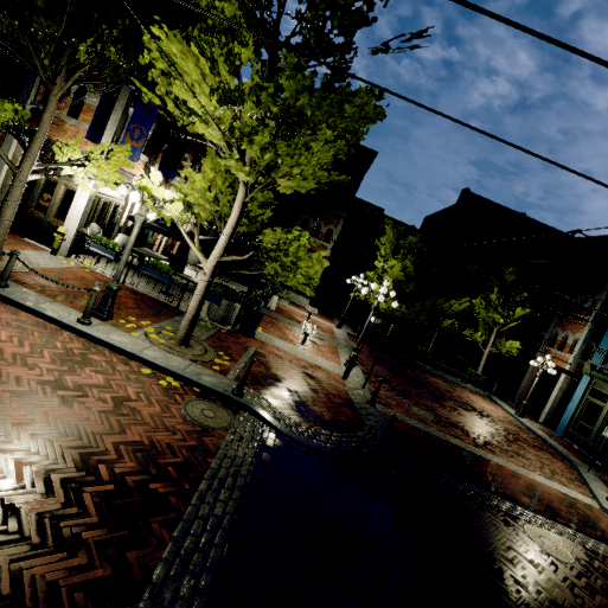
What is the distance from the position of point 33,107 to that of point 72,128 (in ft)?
4.88

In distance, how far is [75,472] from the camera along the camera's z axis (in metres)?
4.58

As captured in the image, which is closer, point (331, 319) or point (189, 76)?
point (189, 76)

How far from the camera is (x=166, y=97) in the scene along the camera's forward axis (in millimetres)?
8116

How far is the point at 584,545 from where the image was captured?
8844mm

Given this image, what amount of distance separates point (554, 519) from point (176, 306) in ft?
39.4

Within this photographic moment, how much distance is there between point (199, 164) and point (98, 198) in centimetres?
765

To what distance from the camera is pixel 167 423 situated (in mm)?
6337

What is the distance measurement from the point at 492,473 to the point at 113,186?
13.8 meters

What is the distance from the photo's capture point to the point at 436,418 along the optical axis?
45.4 ft

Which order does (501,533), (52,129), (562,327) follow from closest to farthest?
1. (501,533)
2. (52,129)
3. (562,327)

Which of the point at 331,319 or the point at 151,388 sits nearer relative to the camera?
the point at 151,388

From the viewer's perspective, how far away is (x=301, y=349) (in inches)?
573

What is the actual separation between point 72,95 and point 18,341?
384 inches

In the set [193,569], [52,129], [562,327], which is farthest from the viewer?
[562,327]

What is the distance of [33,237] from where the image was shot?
508 inches

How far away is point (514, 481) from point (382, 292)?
7.00 meters

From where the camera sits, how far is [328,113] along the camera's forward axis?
24.2 feet

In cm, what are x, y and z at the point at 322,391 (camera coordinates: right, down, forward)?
(53, 246, 1086)

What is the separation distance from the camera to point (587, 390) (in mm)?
20064

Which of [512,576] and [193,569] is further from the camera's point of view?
[512,576]

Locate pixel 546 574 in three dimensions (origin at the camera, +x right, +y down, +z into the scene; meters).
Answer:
(4.30, 4.78, 7.00)

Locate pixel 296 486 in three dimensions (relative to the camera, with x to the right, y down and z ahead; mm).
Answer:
(-119, 2906, 6224)
